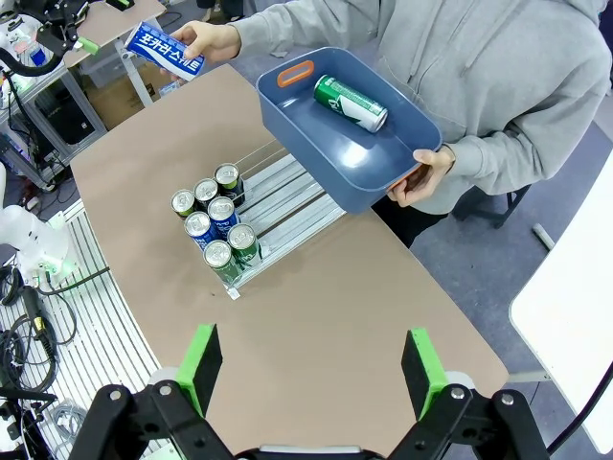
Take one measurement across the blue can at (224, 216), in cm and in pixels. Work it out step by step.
Physical span: about 4.7 cm
Opposite edges: (212, 223), (235, 211)
Span in the image = sqrt((235 - 212)^2 + (223 - 211)^2) = 26 px
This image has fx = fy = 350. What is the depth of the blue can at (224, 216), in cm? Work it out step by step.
Distance = focal length * physical span / span in the image = 350 * 4.7 / 26 = 63.3 cm
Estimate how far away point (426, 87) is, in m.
0.573
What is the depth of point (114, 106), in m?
1.820
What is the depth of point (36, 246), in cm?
76.5
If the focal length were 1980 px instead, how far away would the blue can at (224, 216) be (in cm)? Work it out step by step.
Distance = focal length * physical span / span in the image = 1980 * 4.7 / 26 = 357.9 cm
